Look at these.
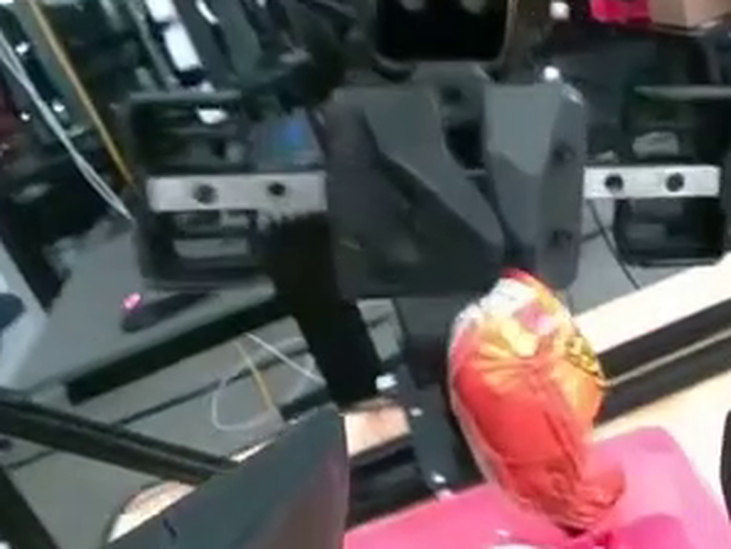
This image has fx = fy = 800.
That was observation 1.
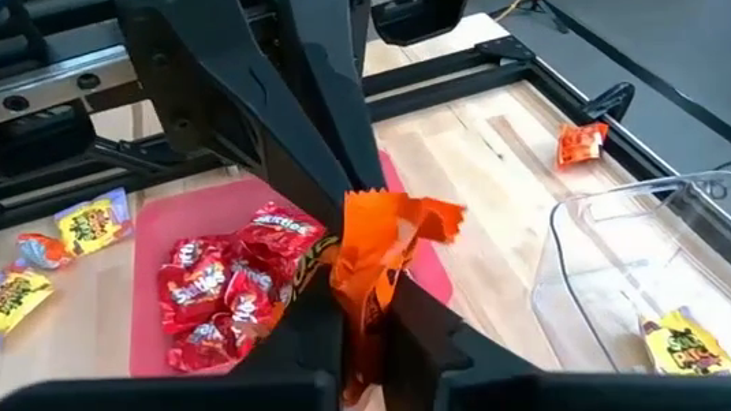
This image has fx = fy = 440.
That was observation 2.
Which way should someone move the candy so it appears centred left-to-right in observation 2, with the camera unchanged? right
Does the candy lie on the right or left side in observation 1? right
